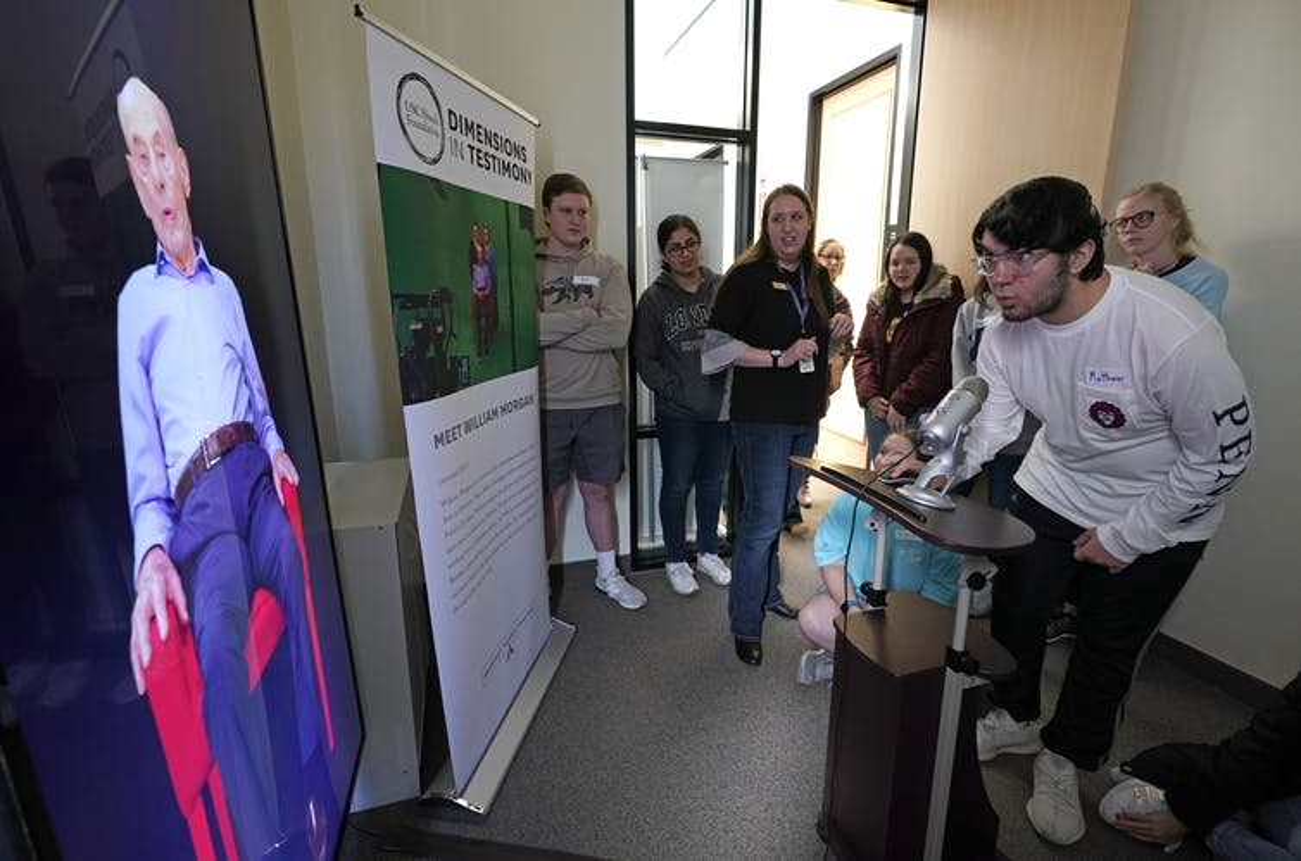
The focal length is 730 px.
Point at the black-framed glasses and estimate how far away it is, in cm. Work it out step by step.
Pixel: (1008, 261)
Endpoints: (974, 264), (1051, 252)
Span in the image = √((1051 − 974)² + (264 − 252)²) = 78 px
Physical span ≈ 16.6 cm
Depth = focal length × physical span ÷ span in the image = 730 × 16.6 ÷ 78 = 155.4 cm
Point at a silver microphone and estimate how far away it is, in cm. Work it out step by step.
Pixel: (946, 442)
Endpoints: (923, 504), (970, 377)
Span in the image = √((970 − 923)² + (504 − 377)²) = 135 px
Physical span ≈ 25.5 cm
Depth = focal length × physical span ÷ span in the image = 730 × 25.5 ÷ 135 = 137.9 cm
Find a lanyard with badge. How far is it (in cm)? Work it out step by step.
Pixel: (799, 311)
Endpoints: (799, 263), (808, 373)
Span in the image = √((808 − 799)² + (373 − 263)²) = 110 px
Physical span ≈ 35.8 cm
Depth = focal length × physical span ÷ span in the image = 730 × 35.8 ÷ 110 = 237.6 cm
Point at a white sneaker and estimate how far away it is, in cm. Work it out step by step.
Pixel: (1056, 799)
Endpoints: (1049, 751), (1062, 844)
Span in the image = √((1062 − 1049)² + (844 − 751)²) = 94 px
Physical span ≈ 23.5 cm
Depth = focal length × physical span ÷ span in the image = 730 × 23.5 ÷ 94 = 182.5 cm
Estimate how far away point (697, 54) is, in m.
3.201
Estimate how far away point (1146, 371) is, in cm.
154.0
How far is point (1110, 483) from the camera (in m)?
1.722
